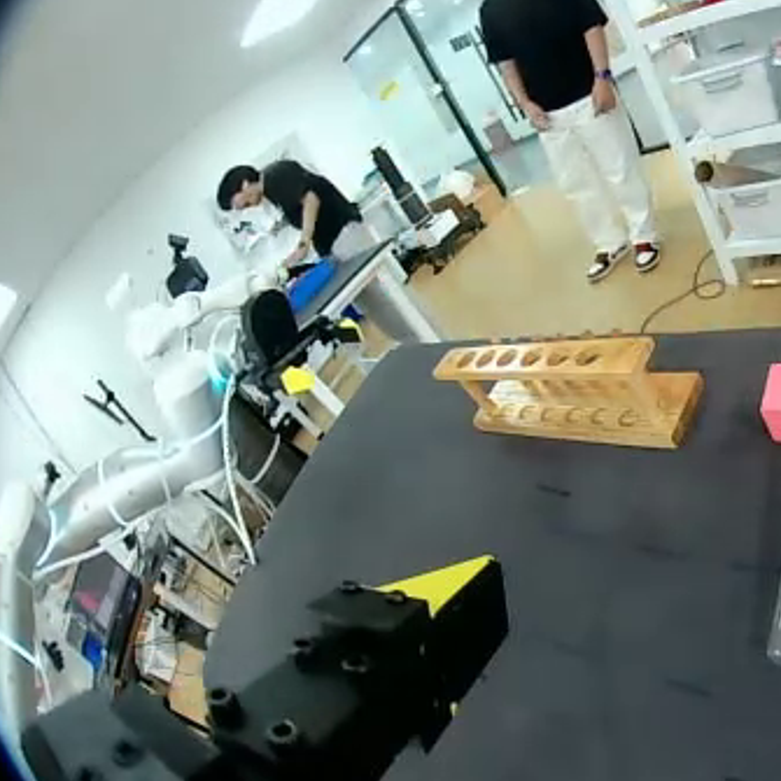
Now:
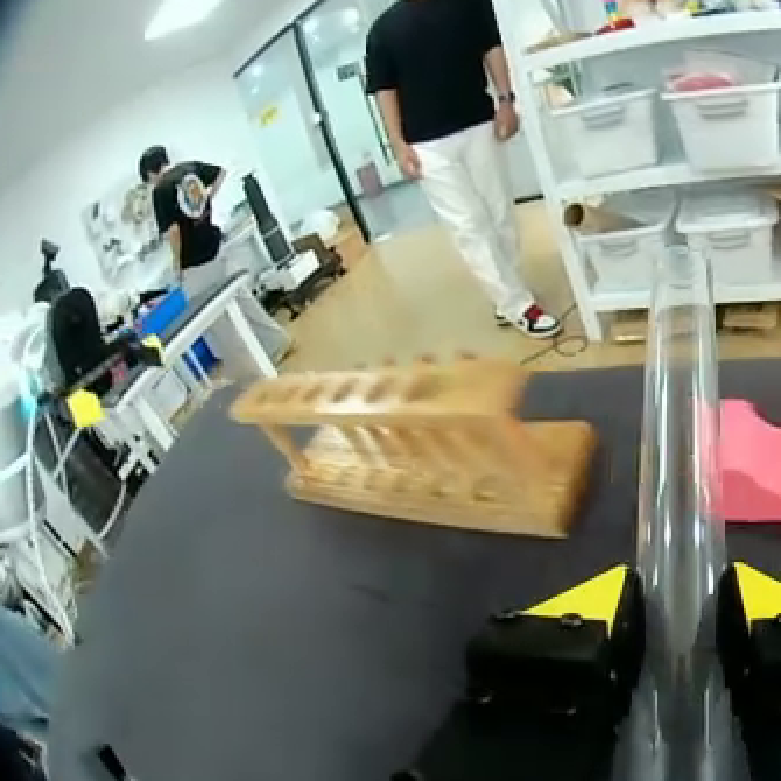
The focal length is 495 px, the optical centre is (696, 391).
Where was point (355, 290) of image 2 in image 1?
[497, 242]
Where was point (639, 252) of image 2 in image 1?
[770, 203]
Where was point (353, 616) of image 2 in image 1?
[530, 505]
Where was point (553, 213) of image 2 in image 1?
[684, 168]
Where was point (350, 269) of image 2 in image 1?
[490, 222]
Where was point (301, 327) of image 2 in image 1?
[446, 280]
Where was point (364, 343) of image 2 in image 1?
[510, 291]
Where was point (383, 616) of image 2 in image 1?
[552, 503]
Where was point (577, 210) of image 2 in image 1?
[706, 167]
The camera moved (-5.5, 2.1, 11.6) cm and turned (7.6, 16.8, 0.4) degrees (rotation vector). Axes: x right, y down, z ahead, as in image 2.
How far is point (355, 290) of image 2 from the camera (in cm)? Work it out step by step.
Same point in image 1: (497, 242)
Lens distortion: too large to triangulate
Depth by eye ≈ 270.0 cm
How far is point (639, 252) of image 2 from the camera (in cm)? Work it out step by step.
Same point in image 1: (770, 203)
Lens distortion: too large to triangulate
Depth by eye ≈ 150.3 cm
